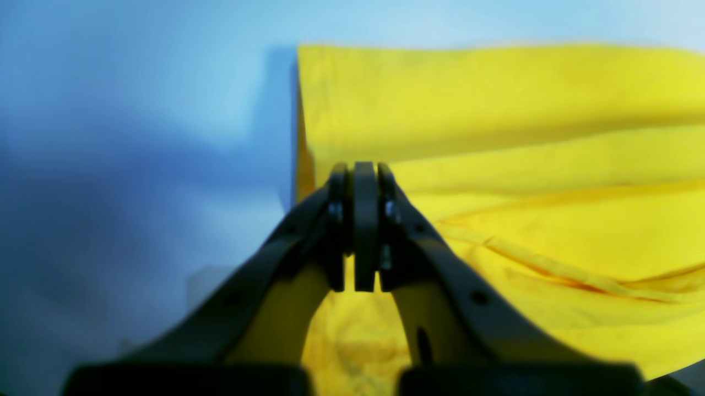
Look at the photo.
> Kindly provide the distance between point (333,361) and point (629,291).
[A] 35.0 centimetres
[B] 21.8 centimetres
B
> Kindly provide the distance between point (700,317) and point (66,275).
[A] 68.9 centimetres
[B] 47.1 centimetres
B
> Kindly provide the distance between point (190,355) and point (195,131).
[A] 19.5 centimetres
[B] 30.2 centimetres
A
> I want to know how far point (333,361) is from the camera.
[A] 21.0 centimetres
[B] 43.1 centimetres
A
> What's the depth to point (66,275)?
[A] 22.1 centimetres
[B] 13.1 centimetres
A
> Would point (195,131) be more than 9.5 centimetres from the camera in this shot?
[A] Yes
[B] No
A
